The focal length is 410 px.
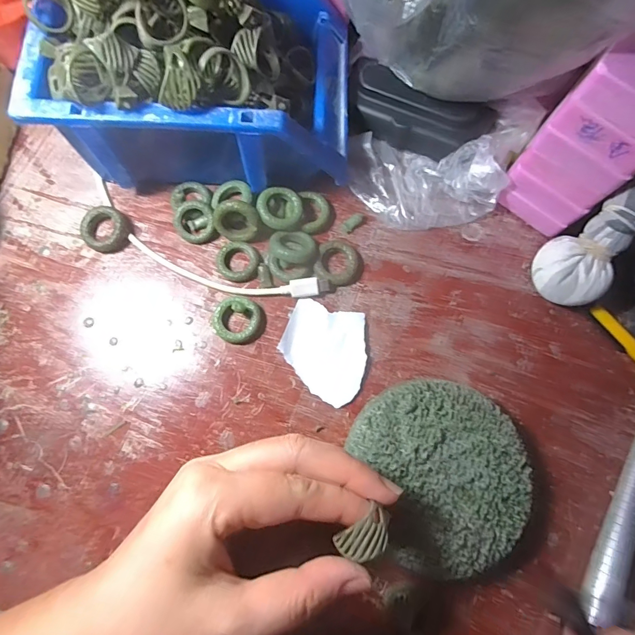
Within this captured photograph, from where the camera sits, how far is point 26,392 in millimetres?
255

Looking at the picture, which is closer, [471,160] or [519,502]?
[519,502]

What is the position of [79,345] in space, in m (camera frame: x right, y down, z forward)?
(-0.153, 0.018, 0.264)

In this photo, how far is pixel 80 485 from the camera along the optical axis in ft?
0.799

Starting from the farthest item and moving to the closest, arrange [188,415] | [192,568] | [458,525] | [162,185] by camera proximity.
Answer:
1. [162,185]
2. [188,415]
3. [458,525]
4. [192,568]

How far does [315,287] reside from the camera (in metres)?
0.269

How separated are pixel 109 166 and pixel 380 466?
0.242 meters

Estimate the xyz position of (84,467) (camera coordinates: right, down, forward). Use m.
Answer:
(-0.140, 0.090, 0.246)

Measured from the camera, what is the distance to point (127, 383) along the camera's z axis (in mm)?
258

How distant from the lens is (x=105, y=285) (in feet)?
0.898

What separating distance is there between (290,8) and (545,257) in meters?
0.231

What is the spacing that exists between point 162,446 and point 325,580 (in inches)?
5.10

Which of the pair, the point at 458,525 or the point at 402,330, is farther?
the point at 402,330

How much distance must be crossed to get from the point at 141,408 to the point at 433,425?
177 millimetres

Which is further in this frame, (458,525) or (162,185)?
(162,185)

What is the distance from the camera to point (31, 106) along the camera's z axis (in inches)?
8.34

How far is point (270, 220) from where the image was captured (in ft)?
0.886

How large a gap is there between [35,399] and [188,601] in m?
0.170

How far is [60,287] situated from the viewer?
272mm

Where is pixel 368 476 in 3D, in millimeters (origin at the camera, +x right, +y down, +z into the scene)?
(24, 74, 192)

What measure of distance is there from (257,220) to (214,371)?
102 millimetres

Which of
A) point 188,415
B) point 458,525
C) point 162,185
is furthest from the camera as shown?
point 162,185

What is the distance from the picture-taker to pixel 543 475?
0.254 meters
